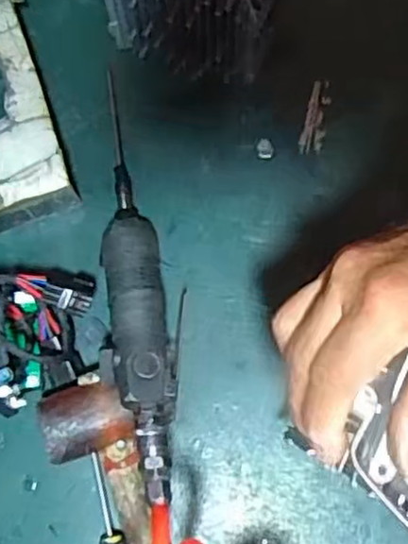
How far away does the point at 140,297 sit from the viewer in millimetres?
486

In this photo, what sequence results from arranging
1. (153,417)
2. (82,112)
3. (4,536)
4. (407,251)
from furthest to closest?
(82,112) > (4,536) > (153,417) > (407,251)

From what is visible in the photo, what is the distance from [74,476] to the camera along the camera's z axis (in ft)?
1.760

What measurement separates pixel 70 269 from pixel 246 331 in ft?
0.510

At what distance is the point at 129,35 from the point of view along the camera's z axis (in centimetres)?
52.7

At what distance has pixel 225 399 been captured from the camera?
54.3 centimetres

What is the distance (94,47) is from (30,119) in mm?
119

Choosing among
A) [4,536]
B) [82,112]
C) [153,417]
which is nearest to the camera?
[153,417]

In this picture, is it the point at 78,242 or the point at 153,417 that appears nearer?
the point at 153,417

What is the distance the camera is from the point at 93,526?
0.529 meters

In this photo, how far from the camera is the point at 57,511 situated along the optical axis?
52.5 cm

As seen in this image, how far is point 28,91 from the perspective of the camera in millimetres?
533

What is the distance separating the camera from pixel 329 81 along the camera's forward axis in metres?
0.598

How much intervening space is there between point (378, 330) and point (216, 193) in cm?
30.1

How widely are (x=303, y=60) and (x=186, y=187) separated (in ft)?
0.554

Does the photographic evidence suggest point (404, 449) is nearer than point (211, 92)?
Yes

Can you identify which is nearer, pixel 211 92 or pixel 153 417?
pixel 153 417

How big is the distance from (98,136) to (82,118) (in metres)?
0.023

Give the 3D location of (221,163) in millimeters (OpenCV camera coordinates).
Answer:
(15, -95, 581)

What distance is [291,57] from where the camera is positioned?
61.7 centimetres

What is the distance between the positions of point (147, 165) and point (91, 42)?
134mm

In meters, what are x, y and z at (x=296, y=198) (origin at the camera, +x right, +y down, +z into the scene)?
(0.077, -0.062, 0.563)

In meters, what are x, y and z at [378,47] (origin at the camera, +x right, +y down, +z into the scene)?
(0.166, -0.215, 0.632)
